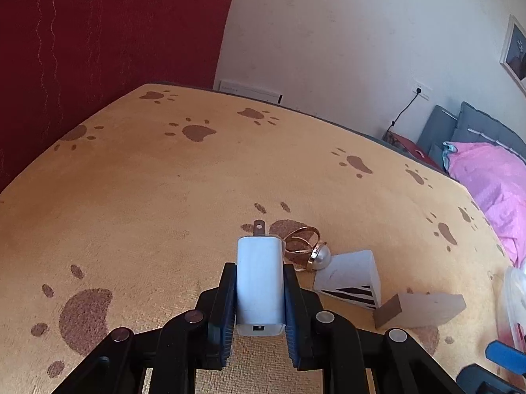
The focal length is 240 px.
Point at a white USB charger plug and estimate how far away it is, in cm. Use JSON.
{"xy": [260, 287], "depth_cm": 10.0}
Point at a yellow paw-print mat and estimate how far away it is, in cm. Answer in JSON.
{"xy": [139, 196], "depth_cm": 18.0}
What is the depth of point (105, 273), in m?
0.127
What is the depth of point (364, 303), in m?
0.151
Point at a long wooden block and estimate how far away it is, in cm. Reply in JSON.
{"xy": [421, 310], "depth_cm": 12.7}
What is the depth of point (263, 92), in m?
1.443
